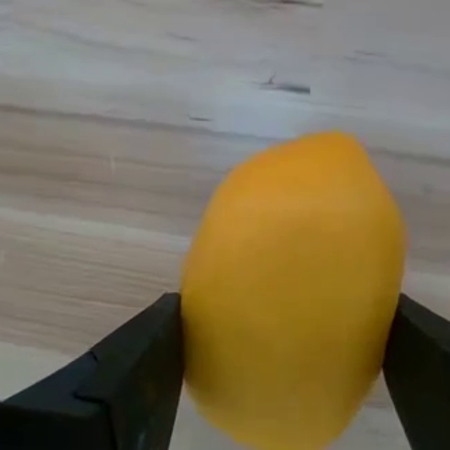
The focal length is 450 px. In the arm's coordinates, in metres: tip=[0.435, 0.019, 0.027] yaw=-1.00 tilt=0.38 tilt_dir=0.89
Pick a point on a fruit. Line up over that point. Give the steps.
Fruit: pixel (292, 275)
Going straight down, the gripper lands at: (282, 314)
Gap right in the picture ≈ 0.003 m
Gap up in the picture ≈ 0.011 m
Picture right, in the arm's axes = (cos(yaw), sin(yaw)) = (cos(-1.00), sin(-1.00)) = (0.540, -0.841)
Picture up, in the arm's axes = (-sin(yaw), cos(yaw)) = (0.841, 0.540)
Move = gap right * picture right + gap up * picture up = 0.003 * (0.540, -0.841) + 0.011 * (0.841, 0.540) = (0.011, 0.003) m
Target = tip + move = (0.435, 0.019) + (0.011, 0.003) = (0.446, 0.022) m
Length of the move = sqrt(0.011^2 + 0.003^2) = 0.011 m
Lined up before moving (within 0.02 m)? 0.011 < 0.02, so yes
